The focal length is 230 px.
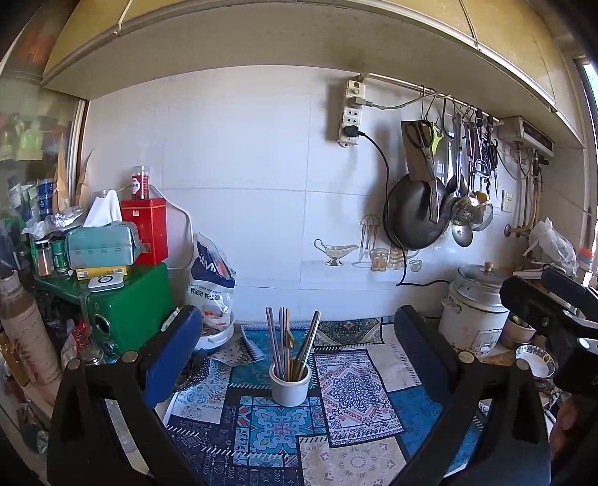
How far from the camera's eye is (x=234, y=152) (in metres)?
0.604

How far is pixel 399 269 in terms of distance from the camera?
0.706m

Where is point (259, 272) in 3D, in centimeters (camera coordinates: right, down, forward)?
(-11.8, 8.7, 68.8)

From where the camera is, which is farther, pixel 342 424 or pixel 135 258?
pixel 135 258

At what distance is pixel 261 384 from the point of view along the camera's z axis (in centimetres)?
50.9

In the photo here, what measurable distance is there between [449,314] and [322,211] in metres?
0.532

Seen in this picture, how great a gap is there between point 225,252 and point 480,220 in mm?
828

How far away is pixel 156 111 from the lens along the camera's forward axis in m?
0.553

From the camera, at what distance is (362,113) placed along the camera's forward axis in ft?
1.922

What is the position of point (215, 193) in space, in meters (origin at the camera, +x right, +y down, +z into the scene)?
(-0.238, -0.140, 0.629)

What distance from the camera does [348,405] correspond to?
448mm

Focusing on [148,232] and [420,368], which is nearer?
[420,368]

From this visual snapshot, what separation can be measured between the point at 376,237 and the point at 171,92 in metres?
0.797

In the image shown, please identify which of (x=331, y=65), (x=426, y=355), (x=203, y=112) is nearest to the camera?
(x=426, y=355)

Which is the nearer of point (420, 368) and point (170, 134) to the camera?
point (420, 368)

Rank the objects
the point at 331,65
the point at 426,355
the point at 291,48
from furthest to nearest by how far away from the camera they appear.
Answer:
the point at 331,65, the point at 291,48, the point at 426,355

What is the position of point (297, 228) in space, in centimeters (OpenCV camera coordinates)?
(-0.4, -4.2, 66.3)

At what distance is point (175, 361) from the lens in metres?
0.082

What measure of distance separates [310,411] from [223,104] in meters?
0.835

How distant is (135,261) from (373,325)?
0.788 metres

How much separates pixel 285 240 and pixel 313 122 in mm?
350

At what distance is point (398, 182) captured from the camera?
58.8 centimetres

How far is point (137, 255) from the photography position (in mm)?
505
